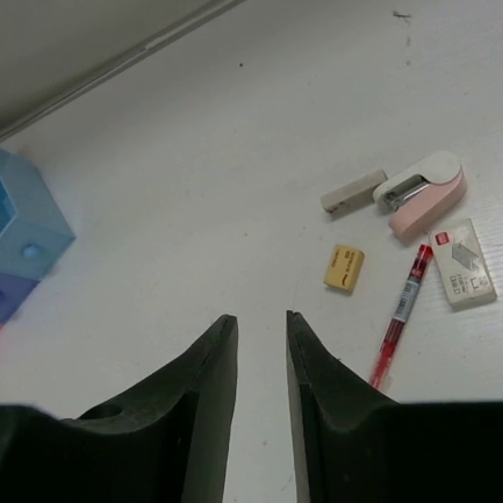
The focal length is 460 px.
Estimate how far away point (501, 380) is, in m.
0.295
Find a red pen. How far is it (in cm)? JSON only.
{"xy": [403, 313], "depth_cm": 32.8}
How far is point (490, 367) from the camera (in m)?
0.300
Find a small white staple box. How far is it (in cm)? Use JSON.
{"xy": [466, 277], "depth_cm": 30.7}
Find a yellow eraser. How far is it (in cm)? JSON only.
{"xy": [344, 267], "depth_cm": 35.3}
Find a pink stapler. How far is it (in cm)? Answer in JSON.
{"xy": [423, 191], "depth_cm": 32.7}
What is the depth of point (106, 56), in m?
0.631
